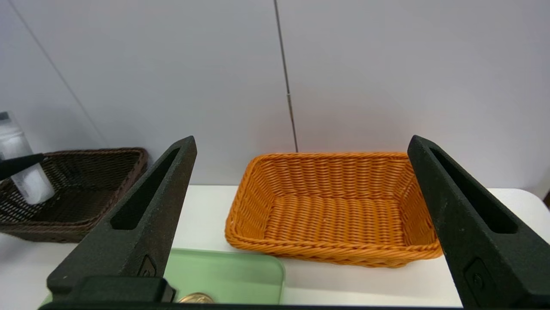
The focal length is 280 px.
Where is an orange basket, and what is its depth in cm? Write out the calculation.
Position in the image: (329, 207)
Edges: (333, 153), (333, 263)
Apparent size = 263 - 153 = 110 px
Physical size ≈ 18.1 cm
Distance from the camera = focal length × physical size / apparent size = 280 × 18.1 / 110 = 46.1 cm
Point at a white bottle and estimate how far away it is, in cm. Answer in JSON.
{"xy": [31, 181], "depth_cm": 41.4}
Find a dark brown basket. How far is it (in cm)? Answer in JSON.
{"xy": [92, 175], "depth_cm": 62.3}
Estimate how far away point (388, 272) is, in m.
0.410
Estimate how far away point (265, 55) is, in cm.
41.2
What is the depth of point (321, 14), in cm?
36.3
